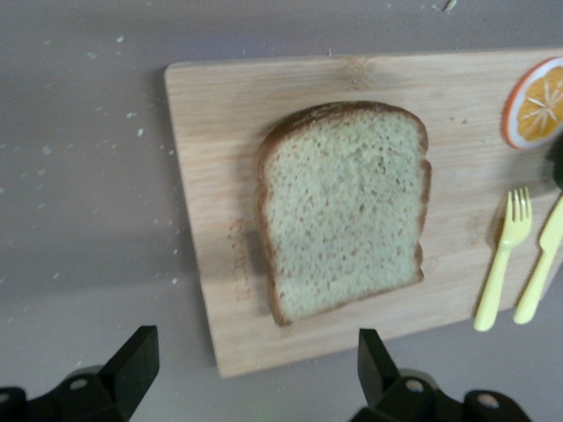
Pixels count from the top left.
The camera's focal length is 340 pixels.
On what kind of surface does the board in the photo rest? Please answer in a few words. A plain grey surface
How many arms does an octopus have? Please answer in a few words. Eight arms
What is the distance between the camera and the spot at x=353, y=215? Maybe 20.8 centimeters.
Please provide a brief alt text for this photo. Bread slice on a wooden board below a robot gripper
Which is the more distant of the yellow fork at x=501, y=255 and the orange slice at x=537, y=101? The yellow fork is farther.
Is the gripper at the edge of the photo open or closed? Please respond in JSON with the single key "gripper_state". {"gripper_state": "open"}
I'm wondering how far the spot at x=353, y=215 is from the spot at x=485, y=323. I get 21.9 centimeters.
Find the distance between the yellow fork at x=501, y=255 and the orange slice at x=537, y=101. Roughly 12.8 centimeters.
